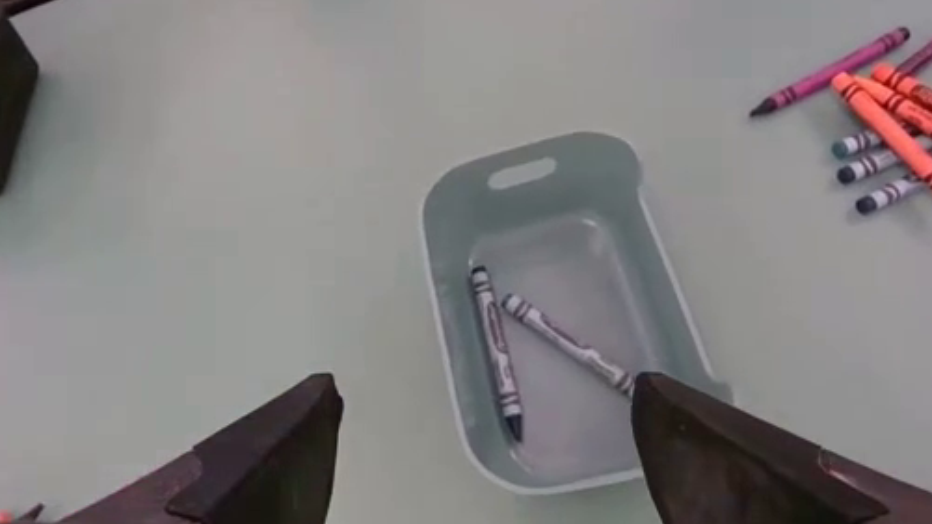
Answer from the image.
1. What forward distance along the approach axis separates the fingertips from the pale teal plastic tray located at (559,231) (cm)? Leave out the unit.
21.9
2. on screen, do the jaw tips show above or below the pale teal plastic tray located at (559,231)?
Below.
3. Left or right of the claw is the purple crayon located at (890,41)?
right
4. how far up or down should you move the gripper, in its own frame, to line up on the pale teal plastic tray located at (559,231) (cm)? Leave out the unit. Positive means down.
2.1
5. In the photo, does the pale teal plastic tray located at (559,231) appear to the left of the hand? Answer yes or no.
No.
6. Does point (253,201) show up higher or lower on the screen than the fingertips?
Higher.
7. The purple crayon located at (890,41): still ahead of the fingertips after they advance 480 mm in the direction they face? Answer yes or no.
No.
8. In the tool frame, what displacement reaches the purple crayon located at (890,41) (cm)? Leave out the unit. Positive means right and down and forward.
(23.7, -7.6, 25.4)
